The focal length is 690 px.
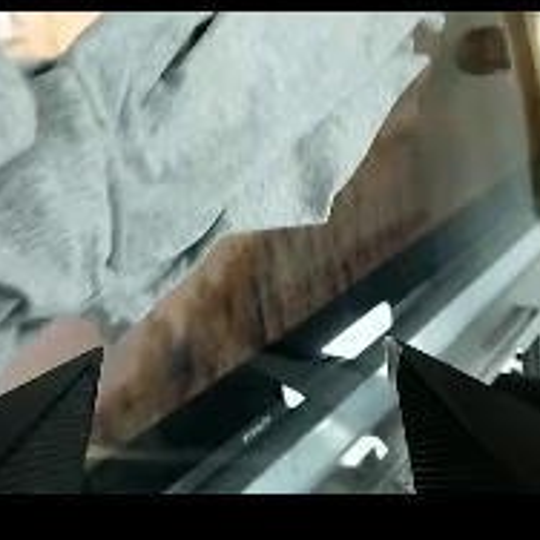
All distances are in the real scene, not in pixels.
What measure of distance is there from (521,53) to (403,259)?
30.6 centimetres

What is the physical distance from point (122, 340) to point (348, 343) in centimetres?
22.6

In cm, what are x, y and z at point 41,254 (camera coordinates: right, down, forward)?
(-8.0, -0.6, 24.0)

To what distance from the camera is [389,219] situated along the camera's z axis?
1.892 feet

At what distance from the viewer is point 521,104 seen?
0.762 meters

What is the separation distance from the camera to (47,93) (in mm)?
261

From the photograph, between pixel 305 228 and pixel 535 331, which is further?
pixel 535 331

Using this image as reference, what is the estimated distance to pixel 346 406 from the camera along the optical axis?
0.519 metres

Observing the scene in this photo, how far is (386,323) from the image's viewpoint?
0.587 metres

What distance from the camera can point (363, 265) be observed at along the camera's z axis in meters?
0.551

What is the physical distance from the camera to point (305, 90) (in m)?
0.420

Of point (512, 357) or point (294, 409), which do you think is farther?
point (512, 357)

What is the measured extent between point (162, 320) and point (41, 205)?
0.518 ft

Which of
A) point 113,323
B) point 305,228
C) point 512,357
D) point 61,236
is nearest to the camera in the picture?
point 61,236

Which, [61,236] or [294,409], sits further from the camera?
[294,409]

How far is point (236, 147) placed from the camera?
1.222ft

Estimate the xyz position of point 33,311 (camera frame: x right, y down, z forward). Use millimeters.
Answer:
(-82, 15, 237)

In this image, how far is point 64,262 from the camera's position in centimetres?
24.6

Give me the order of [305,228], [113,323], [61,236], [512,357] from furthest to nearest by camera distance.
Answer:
[512,357], [305,228], [113,323], [61,236]

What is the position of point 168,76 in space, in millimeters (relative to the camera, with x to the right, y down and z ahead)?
(-49, -93, 327)

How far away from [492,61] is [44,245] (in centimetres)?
58.2

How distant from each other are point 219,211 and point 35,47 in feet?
0.413

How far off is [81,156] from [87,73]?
0.132ft
